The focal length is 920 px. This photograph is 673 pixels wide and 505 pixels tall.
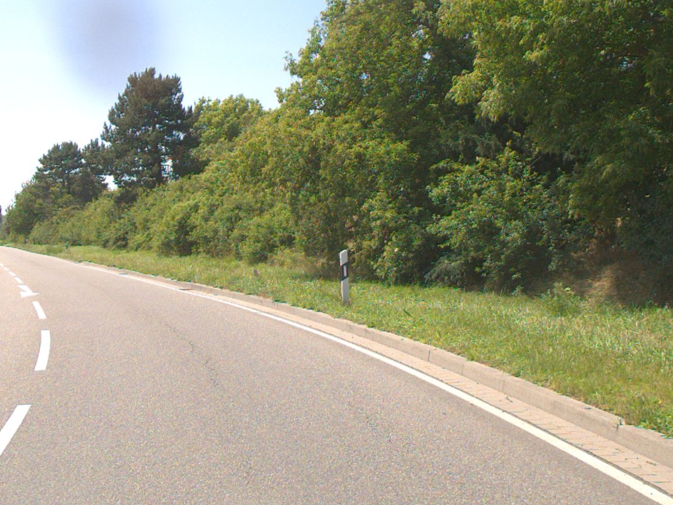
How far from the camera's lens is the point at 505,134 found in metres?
22.4

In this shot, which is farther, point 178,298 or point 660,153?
point 178,298

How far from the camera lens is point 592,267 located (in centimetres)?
1859

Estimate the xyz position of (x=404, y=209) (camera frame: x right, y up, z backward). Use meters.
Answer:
(1.75, 1.06, -23.85)

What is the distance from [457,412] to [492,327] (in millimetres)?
4504

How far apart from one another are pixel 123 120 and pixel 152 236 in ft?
47.6

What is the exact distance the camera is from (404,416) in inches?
299

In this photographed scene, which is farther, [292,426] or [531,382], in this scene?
[531,382]

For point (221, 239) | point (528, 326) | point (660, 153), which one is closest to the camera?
point (528, 326)

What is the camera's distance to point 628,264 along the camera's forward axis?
58.3ft

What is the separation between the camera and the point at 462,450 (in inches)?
261

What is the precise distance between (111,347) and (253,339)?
6.51 ft

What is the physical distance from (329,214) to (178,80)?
43889mm

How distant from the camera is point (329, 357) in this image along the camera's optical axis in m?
10.9

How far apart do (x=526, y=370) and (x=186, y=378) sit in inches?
134

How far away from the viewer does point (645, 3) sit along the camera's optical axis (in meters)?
15.3

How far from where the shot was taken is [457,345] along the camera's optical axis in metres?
10.6

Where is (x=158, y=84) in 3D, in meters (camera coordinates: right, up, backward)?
(-13.12, 11.82, -66.98)

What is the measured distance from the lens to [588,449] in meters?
6.51

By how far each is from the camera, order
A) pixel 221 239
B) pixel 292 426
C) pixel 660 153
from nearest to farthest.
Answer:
pixel 292 426, pixel 660 153, pixel 221 239

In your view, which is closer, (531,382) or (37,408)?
(37,408)

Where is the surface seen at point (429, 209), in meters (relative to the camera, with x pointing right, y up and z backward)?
(2.34, 1.04, -23.47)

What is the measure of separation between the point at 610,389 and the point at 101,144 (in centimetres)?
6333
